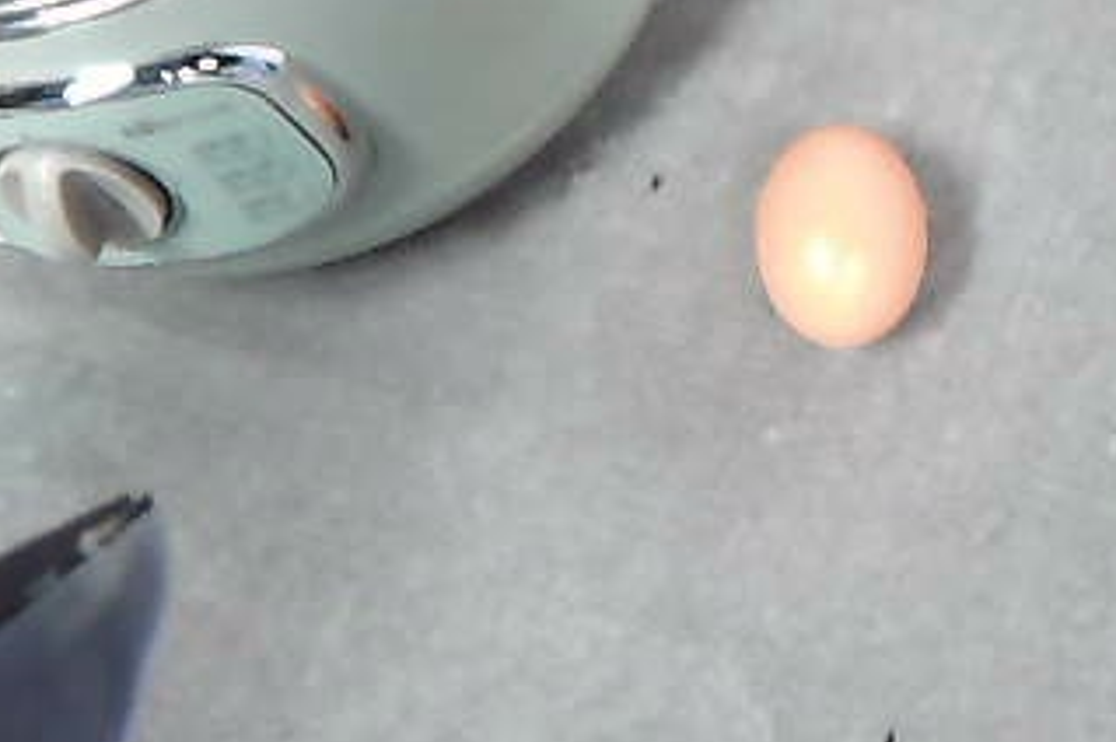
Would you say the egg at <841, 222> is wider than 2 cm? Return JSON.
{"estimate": true}
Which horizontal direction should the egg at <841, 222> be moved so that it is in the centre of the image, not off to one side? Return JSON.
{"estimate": "left"}
